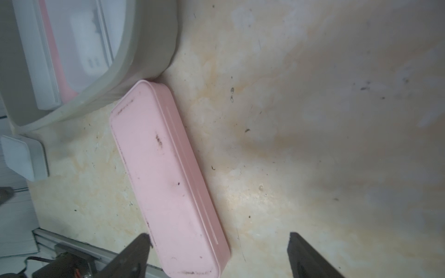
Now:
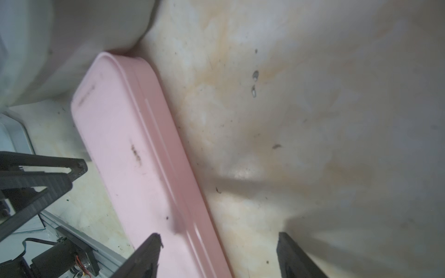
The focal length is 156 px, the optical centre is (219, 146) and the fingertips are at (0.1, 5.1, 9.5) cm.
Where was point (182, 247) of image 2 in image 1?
[189, 204]
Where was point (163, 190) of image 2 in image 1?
[176, 163]
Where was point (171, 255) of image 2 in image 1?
[180, 214]
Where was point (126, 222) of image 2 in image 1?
[144, 199]
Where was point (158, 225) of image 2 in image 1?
[171, 191]
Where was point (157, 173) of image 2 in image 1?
[173, 152]
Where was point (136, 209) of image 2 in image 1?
[154, 184]
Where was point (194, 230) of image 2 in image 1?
[197, 193]
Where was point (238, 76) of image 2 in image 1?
[223, 91]
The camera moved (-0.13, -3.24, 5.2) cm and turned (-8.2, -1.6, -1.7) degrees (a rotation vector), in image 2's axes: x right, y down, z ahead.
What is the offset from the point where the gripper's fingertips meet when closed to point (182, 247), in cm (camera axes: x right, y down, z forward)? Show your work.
Same point in image 1: (189, 204)
Lens distortion: small
Corrected for the turn = (189, 204) rotated by (8.2, 1.6, 1.7) degrees = (193, 179)
Parallax in y = 179 - 247 = -68 px
Pixels from centre = 179 - 146 = 33 px
Depth = (focal length * move down - pixels from centre * move ahead) / parallax = (156 * (-3.24) - 33 * 5.2) / (-68) = (-505.44 - 171.6) / (-68) = -677.04 / (-68) = 10.0 cm
Right of the camera ~ -2.3 cm
Down from the camera ~ 6.0 cm
Offset = (right, down, depth) - fingertips = (-2.3, 6.0, 10.0) - (0.1, 5.1, 9.5) = (-2.4, 0.9, 0.5) cm
If I closed now, would that point be between the fingertips? maybe
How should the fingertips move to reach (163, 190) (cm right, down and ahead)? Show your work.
Same point in image 1: (176, 163)
Lens distortion: small
Corrected for the turn = (176, 163) rotated by (8.2, 1.6, 1.7) degrees = (181, 139)
Parallax in y = 139 - 190 = -51 px
Pixels from centre = 139 - 146 = -7 px
Depth = (focal length * move down - pixels from centre * move ahead) / parallax = (156 * (-3.24) - (-7) * 5.2) / (-51) = (-505.44 - (-36.4)) / (-51) = -469.04 / (-51) = 9.2 cm
Right of the camera ~ -3.3 cm
Down from the camera ~ 2.4 cm
Offset = (right, down, depth) - fingertips = (-3.3, 2.4, 9.2) - (0.1, 5.1, 9.5) = (-3.4, -2.7, -0.3) cm
If I closed now, would that point be between the fingertips? no
